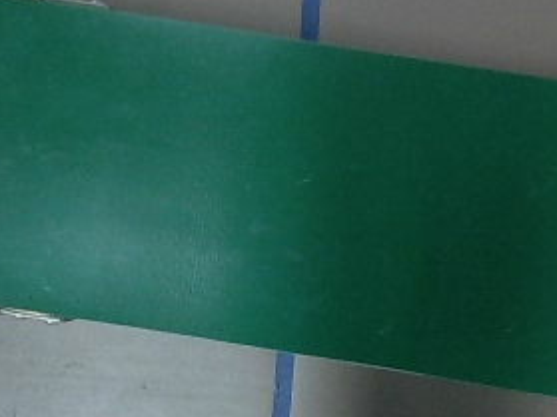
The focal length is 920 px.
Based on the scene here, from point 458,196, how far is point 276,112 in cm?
9.6

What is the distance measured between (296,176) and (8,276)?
148mm

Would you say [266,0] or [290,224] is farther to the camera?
[266,0]

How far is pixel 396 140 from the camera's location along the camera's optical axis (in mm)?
450

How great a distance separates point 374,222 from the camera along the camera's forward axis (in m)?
0.448

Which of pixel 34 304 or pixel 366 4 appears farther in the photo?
pixel 366 4

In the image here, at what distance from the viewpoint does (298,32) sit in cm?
52.2

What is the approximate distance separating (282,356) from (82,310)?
0.125 meters

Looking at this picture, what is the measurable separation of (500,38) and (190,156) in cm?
18.9

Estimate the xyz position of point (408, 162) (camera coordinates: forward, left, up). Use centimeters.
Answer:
(45.0, -6.2, 2.2)

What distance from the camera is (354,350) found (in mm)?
442

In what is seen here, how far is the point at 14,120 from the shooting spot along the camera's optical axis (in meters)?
0.452

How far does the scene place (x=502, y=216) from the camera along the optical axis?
0.447 metres

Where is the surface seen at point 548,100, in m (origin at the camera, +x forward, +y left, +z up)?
(0.450, -0.128, 0.051)

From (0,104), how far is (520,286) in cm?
26.5

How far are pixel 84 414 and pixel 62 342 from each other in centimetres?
4.3

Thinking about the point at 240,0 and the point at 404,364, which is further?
the point at 240,0

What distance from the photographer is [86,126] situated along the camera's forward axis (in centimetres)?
45.2

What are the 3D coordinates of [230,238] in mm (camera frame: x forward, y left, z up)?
(448, 23, -15)

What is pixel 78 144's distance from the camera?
452mm

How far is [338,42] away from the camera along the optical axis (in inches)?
20.52
